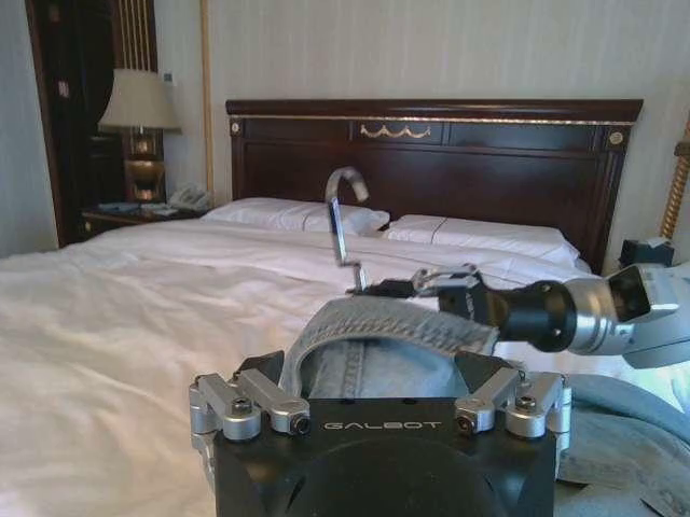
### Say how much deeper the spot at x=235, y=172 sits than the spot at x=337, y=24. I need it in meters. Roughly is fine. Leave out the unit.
0.4

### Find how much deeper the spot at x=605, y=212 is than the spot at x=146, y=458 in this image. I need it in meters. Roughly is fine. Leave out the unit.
1.3

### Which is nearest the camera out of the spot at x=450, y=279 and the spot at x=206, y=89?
spot at x=450, y=279

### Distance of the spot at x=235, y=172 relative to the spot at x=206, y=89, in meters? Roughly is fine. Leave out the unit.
0.5

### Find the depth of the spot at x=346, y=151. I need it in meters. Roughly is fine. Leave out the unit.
2.2

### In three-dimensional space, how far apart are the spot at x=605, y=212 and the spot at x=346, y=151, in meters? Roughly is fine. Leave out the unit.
1.2

